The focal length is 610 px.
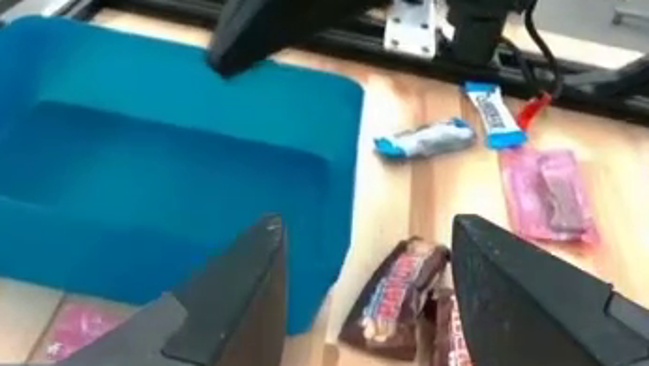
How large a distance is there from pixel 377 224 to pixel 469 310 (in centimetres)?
32.3

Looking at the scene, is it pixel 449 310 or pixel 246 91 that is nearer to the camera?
pixel 449 310

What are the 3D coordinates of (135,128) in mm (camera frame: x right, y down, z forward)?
(-141, -41, 451)

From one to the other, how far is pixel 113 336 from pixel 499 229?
0.06 m

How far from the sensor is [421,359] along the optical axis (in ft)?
1.12

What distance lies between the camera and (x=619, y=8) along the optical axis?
322.7cm

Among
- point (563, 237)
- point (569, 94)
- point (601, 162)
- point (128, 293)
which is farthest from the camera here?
point (569, 94)

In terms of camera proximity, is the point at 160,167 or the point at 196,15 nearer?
the point at 160,167

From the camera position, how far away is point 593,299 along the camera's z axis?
0.243 feet

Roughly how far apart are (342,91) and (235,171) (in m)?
0.10

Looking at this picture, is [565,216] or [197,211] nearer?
[197,211]

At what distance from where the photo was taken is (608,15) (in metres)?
3.11

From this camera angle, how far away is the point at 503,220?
0.45 m

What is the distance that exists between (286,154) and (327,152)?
3.1 centimetres

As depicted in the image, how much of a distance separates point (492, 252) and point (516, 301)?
0.01m

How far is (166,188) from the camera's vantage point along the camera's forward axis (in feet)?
1.35

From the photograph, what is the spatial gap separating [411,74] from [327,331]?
0.32m

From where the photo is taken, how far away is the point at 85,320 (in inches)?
12.72

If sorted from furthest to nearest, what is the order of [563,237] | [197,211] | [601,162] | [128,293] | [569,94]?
[569,94] → [601,162] → [563,237] → [197,211] → [128,293]

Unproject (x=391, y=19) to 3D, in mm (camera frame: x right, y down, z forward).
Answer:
(69, -170, 623)

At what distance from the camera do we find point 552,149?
52.1 cm

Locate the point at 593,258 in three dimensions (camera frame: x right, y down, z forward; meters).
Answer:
(0.187, 0.052, 0.430)

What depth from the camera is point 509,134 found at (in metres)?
0.52
